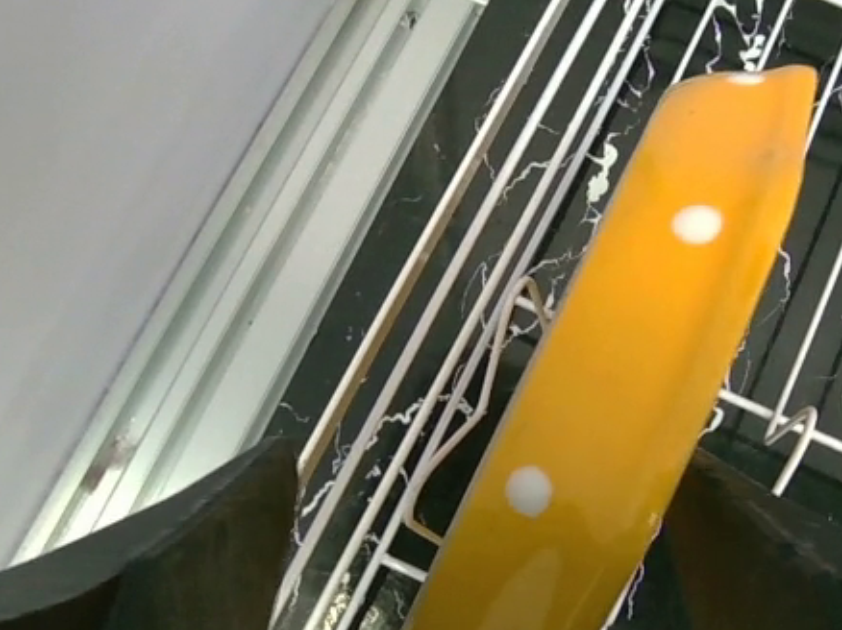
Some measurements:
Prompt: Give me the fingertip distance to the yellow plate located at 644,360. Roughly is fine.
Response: ~5 centimeters

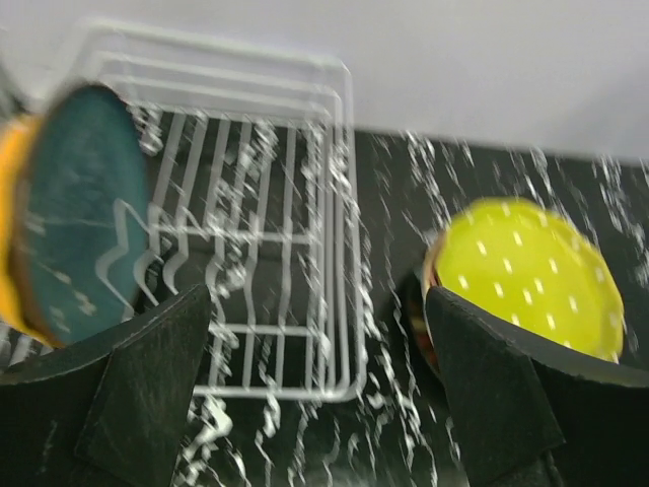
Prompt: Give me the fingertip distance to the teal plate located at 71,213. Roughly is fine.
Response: ~25 centimeters

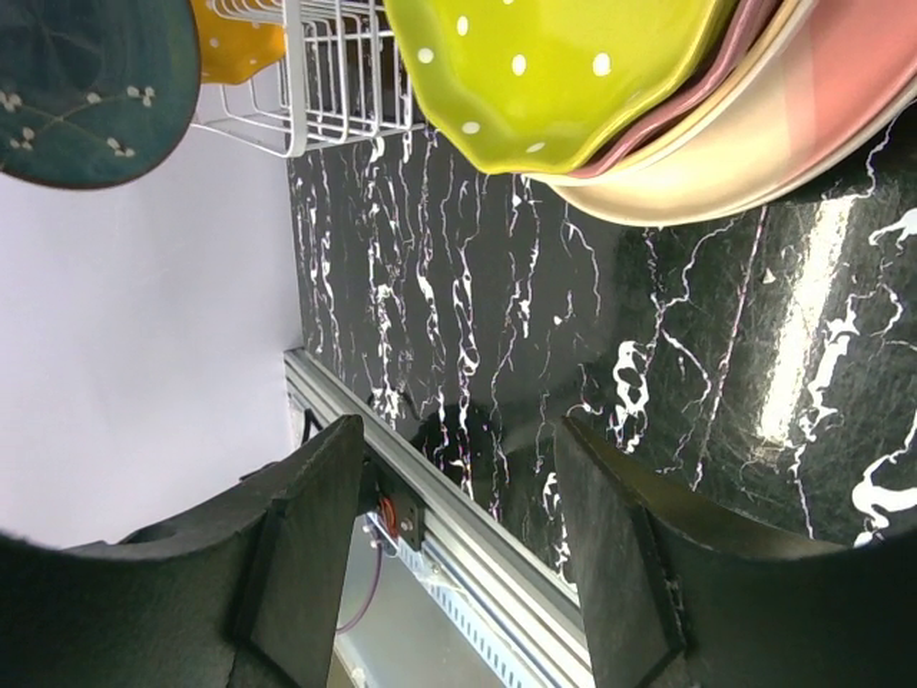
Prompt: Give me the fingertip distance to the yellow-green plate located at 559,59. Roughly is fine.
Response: ~14 centimeters

